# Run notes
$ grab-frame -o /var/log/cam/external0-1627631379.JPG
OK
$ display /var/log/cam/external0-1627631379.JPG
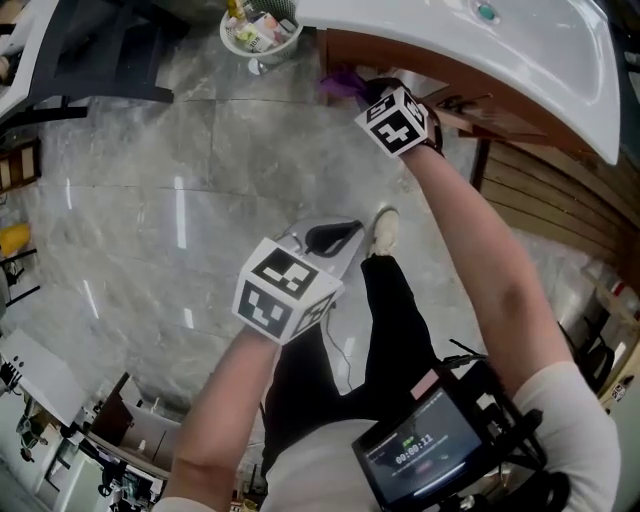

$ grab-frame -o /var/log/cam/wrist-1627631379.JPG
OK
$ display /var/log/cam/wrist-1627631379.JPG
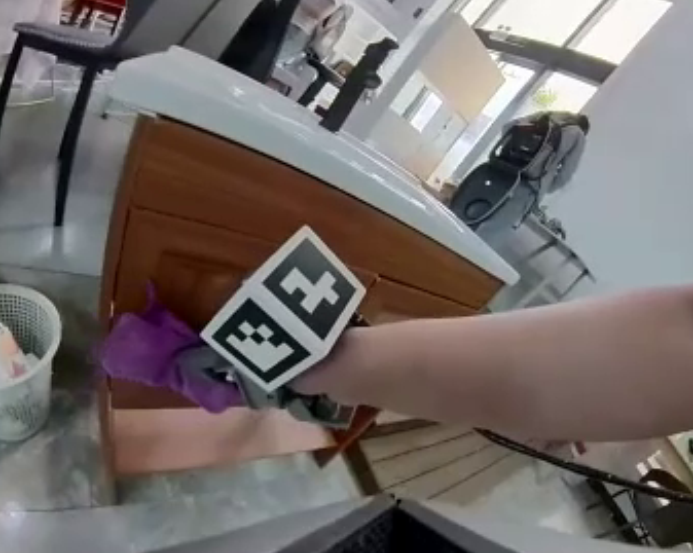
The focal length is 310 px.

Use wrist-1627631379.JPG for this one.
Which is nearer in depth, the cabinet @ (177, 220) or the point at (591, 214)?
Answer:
The cabinet @ (177, 220)
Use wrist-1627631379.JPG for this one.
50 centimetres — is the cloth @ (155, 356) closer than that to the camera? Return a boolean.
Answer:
True
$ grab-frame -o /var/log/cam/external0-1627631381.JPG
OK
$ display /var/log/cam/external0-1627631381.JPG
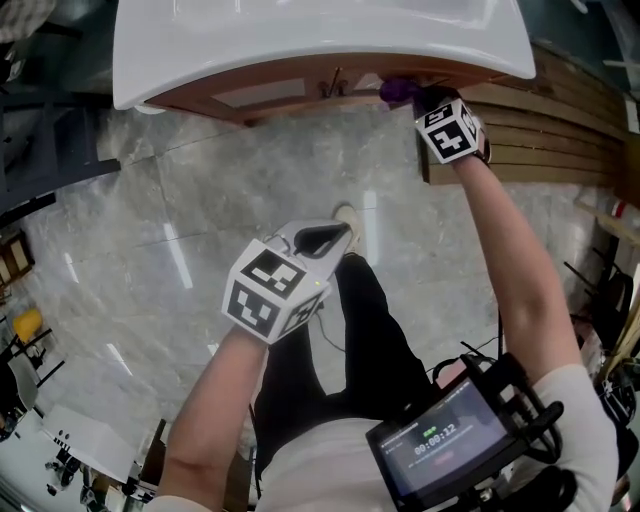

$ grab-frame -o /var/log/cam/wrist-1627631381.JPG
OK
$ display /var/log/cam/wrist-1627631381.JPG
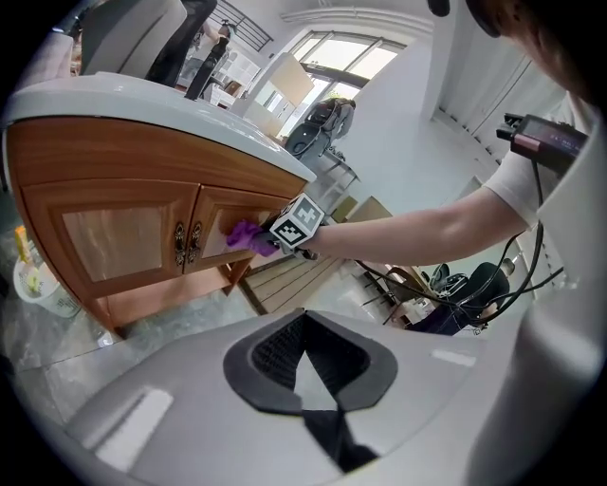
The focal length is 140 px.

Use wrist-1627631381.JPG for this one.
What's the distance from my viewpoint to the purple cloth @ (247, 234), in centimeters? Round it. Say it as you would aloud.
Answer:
Thirty-eight centimetres
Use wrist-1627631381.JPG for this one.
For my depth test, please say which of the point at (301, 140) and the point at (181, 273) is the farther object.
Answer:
The point at (301, 140)
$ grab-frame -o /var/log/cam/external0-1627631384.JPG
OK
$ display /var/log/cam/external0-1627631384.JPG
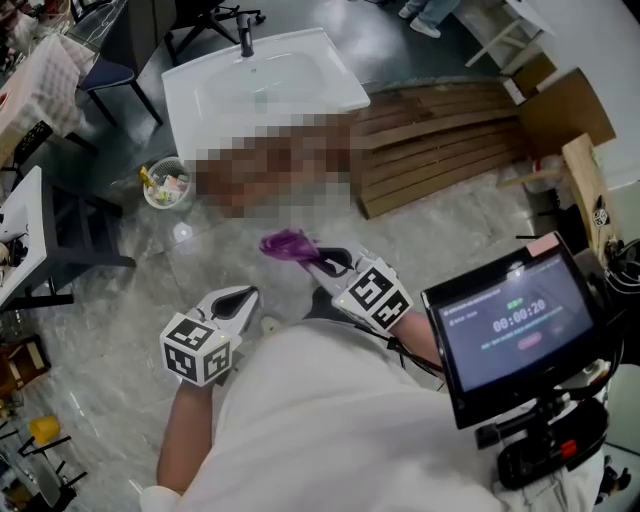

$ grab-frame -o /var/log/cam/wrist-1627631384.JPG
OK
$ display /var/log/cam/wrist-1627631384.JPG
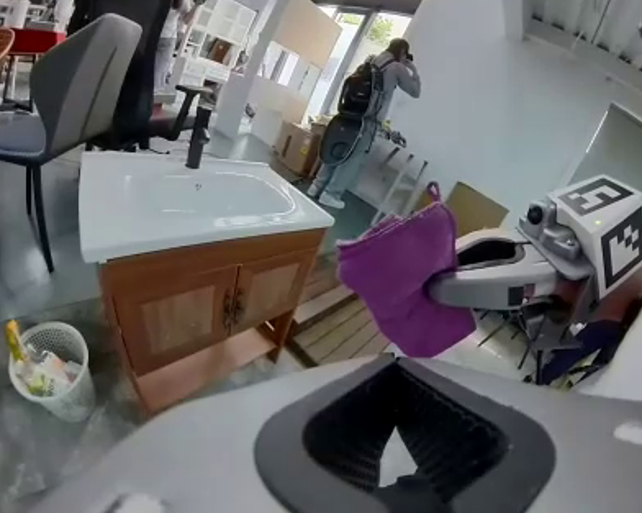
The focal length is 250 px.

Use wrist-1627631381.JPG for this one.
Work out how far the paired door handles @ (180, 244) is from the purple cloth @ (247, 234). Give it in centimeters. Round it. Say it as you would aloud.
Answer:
Seventeen centimetres
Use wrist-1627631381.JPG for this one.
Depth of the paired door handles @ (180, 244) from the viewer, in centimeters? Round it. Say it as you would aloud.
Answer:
Twenty-six centimetres
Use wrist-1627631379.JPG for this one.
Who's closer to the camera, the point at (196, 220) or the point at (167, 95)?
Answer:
The point at (167, 95)
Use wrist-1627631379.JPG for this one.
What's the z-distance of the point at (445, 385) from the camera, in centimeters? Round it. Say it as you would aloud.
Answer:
Eighteen centimetres
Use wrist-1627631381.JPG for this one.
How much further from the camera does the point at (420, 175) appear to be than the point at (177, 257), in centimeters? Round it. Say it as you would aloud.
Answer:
One hundred forty-eight centimetres
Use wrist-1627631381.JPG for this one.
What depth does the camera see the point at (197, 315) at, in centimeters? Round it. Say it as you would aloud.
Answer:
Fifty-nine centimetres
